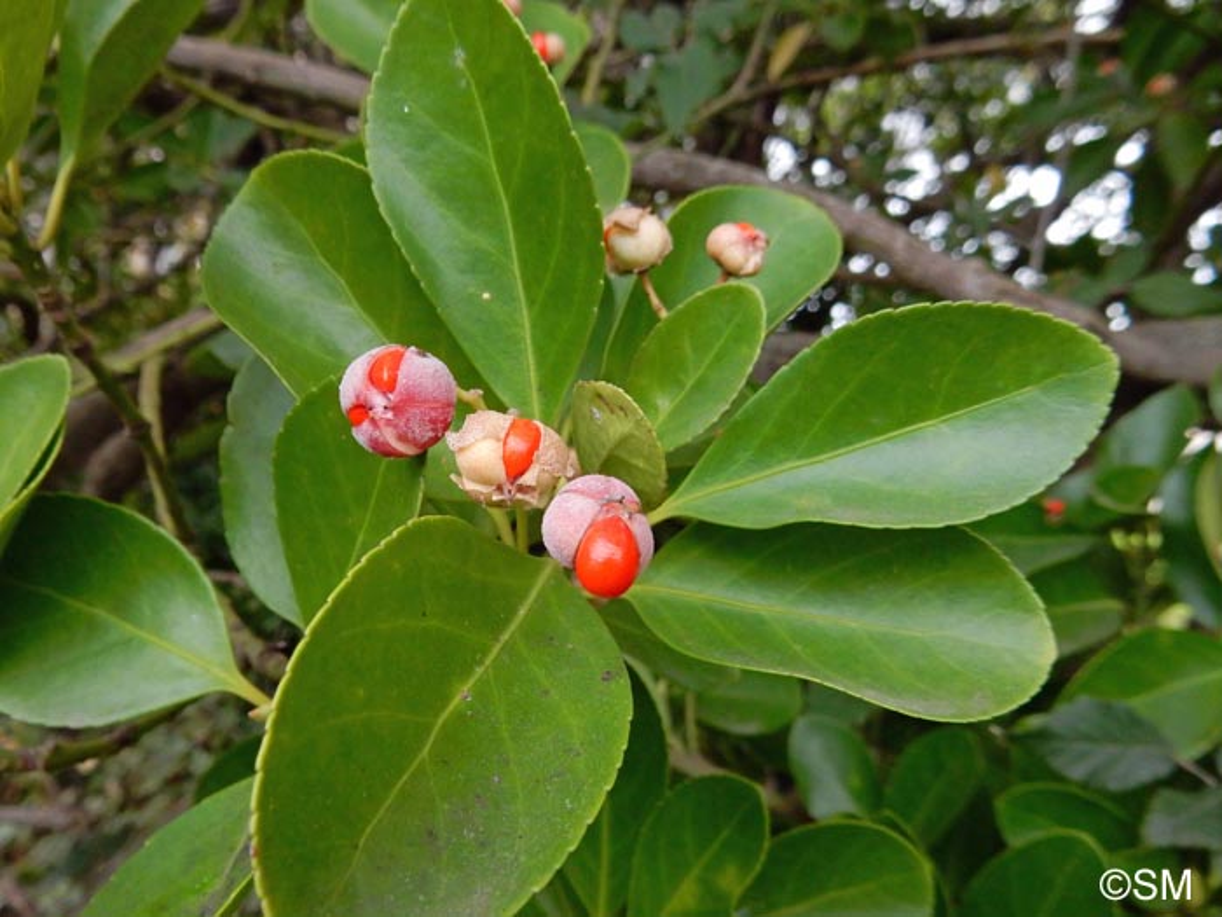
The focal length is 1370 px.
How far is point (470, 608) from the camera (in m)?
0.12
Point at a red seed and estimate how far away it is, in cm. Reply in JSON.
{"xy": [608, 558], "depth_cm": 11.5}
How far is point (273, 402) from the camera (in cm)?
15.2
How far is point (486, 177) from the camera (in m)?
0.13
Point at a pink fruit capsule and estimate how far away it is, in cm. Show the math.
Position in the image: (599, 533)
Endpoints: (571, 481), (627, 589)
Span in pixels = sqrt((627 - 571)**2 + (589 - 481)**2) = 122 px
True span ~ 1.0 cm
Depth = focal length * true span / span in pixels = 1370 * 1.0 / 122 = 11.2 cm
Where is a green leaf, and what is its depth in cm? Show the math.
Position in the image: (906, 423)
Endpoints: (655, 514), (1112, 367)
Span in pixels = sqrt((1112 - 655)**2 + (514 - 367)**2) = 480 px
True span ~ 4.5 cm
Depth = focal length * true span / span in pixels = 1370 * 4.5 / 480 = 12.8 cm
